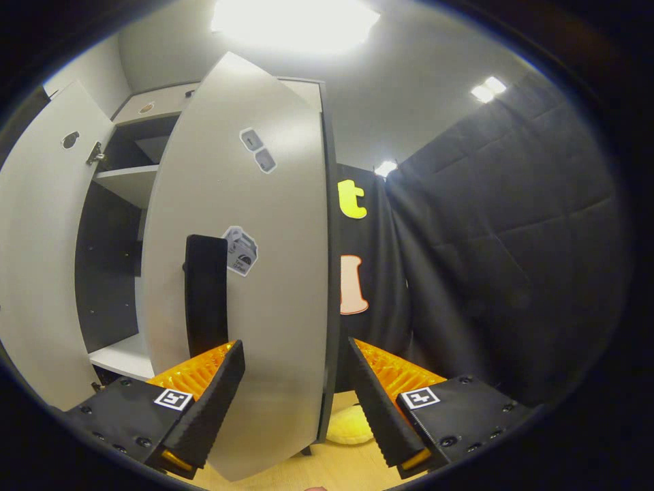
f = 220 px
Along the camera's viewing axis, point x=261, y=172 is 0.282m out.
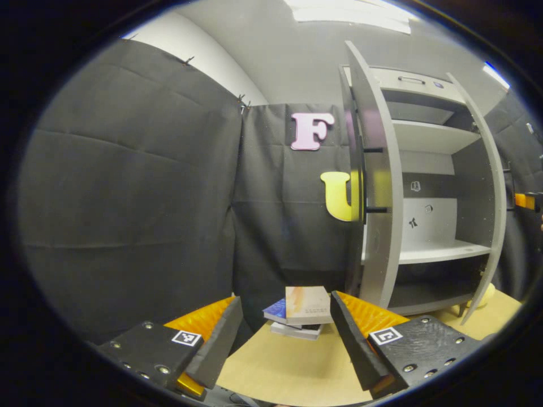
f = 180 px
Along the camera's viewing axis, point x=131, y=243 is 0.276m out.
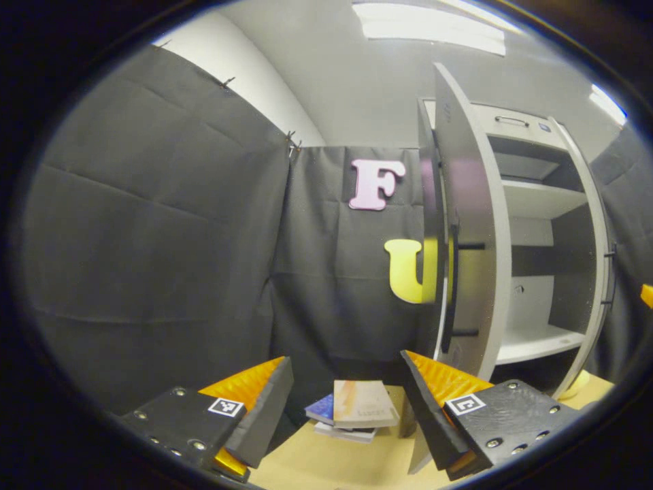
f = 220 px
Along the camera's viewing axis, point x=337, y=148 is 0.556m out.
